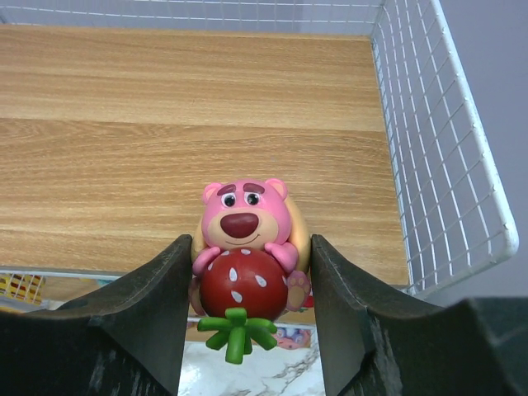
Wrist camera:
Straight-line range from the fingertips to the pink strawberry-topped bear figurine: 2.7 cm.
